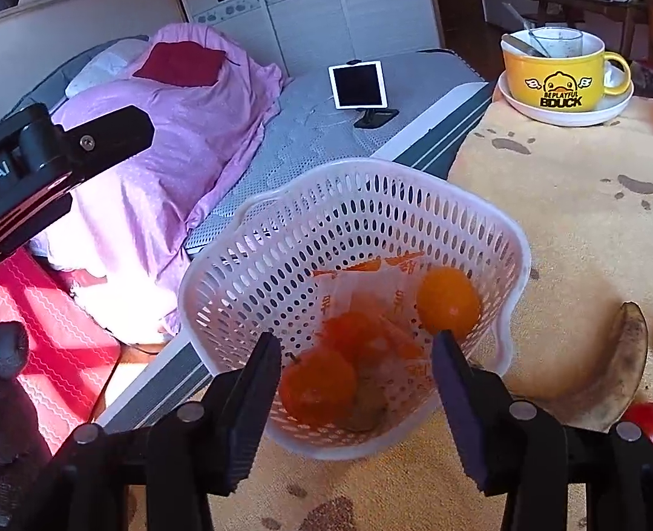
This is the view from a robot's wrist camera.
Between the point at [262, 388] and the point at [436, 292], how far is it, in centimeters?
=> Approximately 14.1 centimeters.
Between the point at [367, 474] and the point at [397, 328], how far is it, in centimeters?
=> Approximately 8.2 centimeters.
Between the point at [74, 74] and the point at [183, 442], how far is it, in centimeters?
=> Approximately 230.3 centimeters.
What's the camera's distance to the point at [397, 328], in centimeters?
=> Approximately 19.2 centimeters.
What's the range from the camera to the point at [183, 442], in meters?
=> Approximately 0.068 meters.
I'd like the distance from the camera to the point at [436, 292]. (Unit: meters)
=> Approximately 0.211 meters.
